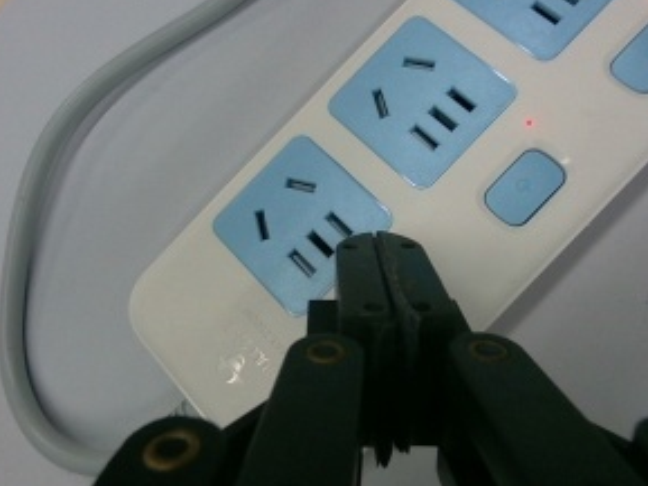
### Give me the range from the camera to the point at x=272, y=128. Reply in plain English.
The depth of the point at x=272, y=128 is 15.9 cm.

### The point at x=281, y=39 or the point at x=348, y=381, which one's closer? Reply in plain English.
Between the point at x=348, y=381 and the point at x=281, y=39, the one more in the foreground is the point at x=348, y=381.

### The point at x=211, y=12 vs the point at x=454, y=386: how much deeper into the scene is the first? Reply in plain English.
Measured from the camera, the point at x=211, y=12 sits behind the point at x=454, y=386 by 9.8 cm.

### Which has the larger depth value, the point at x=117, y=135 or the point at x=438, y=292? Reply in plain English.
Between the point at x=438, y=292 and the point at x=117, y=135, the one that lies farther from the camera is the point at x=117, y=135.

